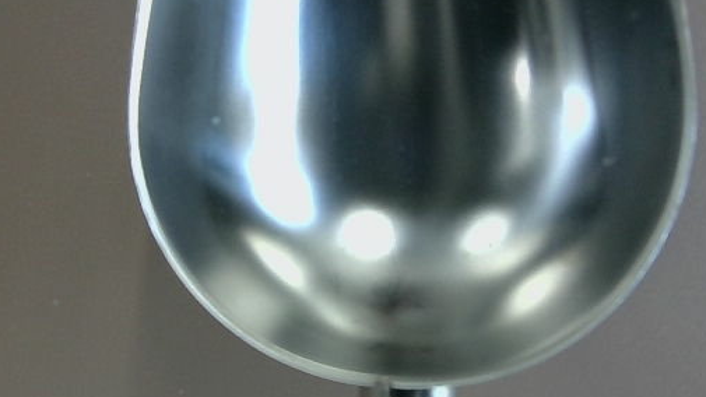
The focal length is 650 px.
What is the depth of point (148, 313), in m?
0.228
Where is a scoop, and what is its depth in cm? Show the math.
Location: (414, 125)
Opposite edges: (162, 250), (657, 250)
Size in the image = 657 − 162 = 495 px
Actual size ≈ 8.8 cm
Distance = focal length × actual size ÷ size in the image = 650 × 8.8 ÷ 495 = 11.6 cm
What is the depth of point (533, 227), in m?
0.118
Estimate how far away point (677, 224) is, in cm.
21.7
